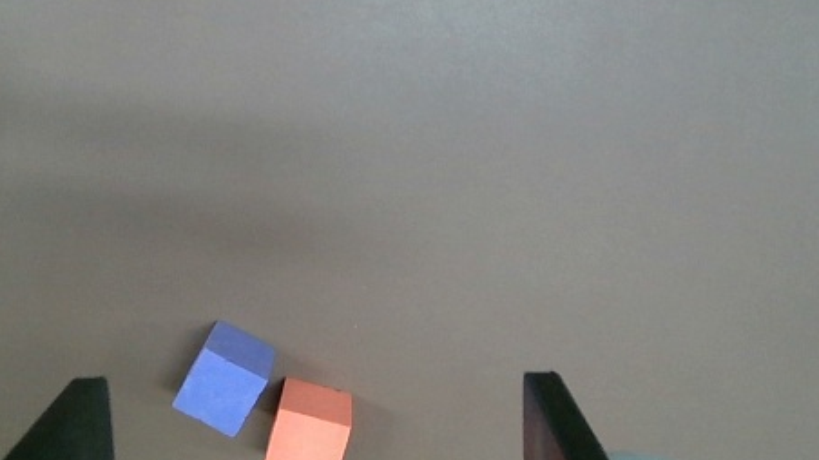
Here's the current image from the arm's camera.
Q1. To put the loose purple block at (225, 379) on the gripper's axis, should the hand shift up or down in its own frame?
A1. down

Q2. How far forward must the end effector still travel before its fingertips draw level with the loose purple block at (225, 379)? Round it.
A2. 39cm

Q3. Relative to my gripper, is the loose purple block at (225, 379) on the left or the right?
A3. left

